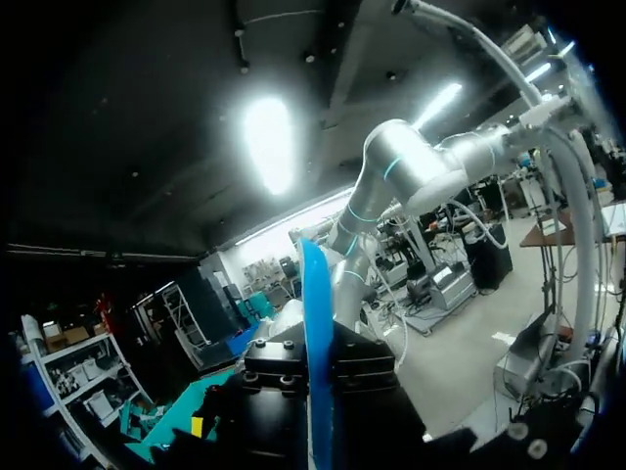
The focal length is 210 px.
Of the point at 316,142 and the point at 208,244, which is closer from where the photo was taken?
the point at 316,142

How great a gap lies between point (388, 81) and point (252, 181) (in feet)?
8.58

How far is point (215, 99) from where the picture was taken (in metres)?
1.43

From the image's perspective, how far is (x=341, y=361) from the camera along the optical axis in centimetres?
7.0

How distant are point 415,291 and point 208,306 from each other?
2127mm

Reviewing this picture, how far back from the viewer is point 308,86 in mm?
1815

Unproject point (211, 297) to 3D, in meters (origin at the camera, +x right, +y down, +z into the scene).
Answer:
(-1.053, 0.538, 1.779)

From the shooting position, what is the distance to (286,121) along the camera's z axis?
7.304ft

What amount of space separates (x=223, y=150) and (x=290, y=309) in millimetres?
2438

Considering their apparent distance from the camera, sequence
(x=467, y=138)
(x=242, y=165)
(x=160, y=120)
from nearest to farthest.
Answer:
(x=467, y=138) → (x=160, y=120) → (x=242, y=165)

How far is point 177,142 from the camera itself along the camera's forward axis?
1612mm

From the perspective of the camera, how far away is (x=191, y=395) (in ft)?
1.66

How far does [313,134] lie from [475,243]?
8.197 ft

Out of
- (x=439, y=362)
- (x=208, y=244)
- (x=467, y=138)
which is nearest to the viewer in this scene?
(x=467, y=138)

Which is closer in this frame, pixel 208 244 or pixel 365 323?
pixel 365 323

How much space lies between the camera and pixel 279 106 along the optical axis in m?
1.93

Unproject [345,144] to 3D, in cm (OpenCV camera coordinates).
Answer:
(46.9, -173.8, 338.0)

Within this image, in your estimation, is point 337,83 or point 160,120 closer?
point 160,120

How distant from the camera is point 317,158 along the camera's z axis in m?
3.42

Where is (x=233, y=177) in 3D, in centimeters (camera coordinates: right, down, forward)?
(-127.1, -94.9, 276.5)

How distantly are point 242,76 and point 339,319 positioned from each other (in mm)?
2060

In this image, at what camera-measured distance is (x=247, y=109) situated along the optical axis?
1.76 metres

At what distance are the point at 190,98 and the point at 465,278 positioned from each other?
3.01 meters
